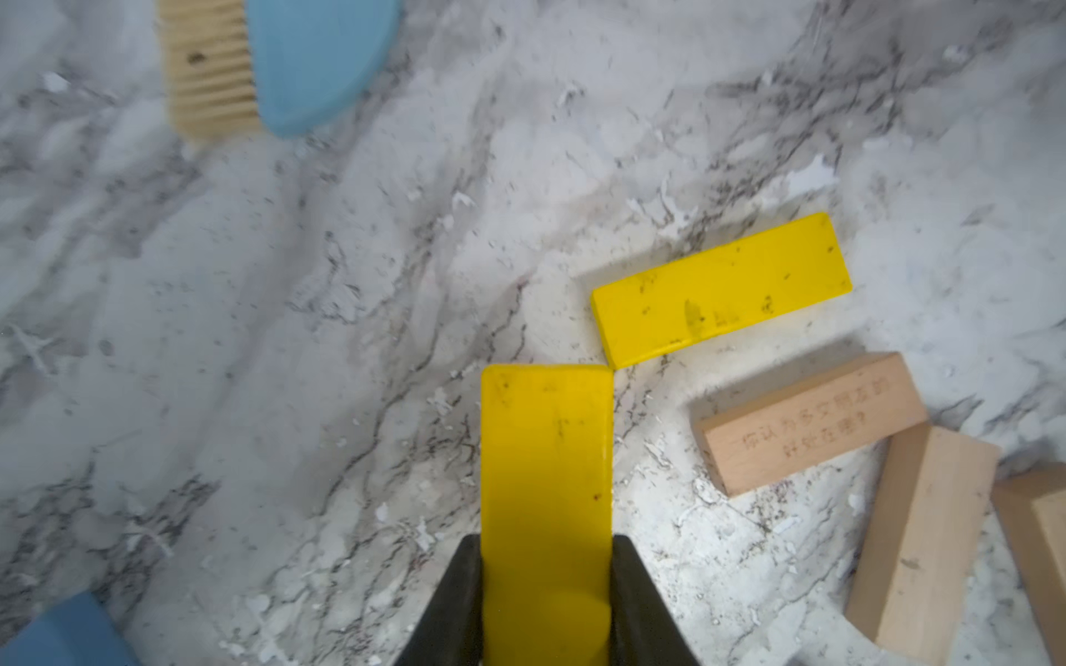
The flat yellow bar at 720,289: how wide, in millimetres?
Around 29 millimetres
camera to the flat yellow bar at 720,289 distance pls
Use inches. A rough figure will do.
Around 5 inches
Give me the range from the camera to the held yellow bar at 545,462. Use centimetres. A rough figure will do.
Around 8 centimetres
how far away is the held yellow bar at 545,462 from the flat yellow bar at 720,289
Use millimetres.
Around 99 millimetres
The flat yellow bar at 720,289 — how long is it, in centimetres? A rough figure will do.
Around 9 centimetres
